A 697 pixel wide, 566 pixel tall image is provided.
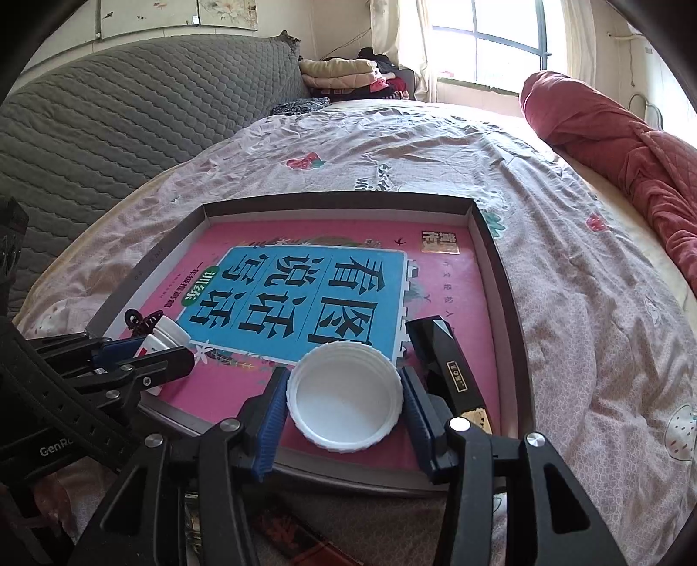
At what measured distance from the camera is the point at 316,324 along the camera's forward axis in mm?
167

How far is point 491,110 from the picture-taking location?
1.827 meters

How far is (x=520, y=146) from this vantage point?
0.463 meters

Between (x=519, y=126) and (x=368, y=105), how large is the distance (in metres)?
0.731

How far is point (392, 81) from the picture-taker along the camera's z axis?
1.559 metres

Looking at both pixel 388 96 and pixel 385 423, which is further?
pixel 388 96

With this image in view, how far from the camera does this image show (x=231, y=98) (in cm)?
79.5

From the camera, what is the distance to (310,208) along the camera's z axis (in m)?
0.257

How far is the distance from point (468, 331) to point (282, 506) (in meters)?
0.142

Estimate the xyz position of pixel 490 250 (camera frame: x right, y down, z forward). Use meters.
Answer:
(0.102, -0.038, 0.167)

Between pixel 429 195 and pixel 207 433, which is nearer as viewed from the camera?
pixel 207 433

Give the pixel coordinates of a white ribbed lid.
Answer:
(344, 403)

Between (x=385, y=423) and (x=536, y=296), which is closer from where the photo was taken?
(x=385, y=423)

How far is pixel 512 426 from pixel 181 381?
0.186 meters

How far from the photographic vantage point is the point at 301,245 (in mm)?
232

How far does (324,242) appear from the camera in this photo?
23.1 centimetres

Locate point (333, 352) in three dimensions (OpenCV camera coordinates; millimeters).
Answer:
(-6, 21, 118)

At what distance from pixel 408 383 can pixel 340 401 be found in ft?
0.097

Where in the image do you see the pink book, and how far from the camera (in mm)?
[440,278], 186 mm
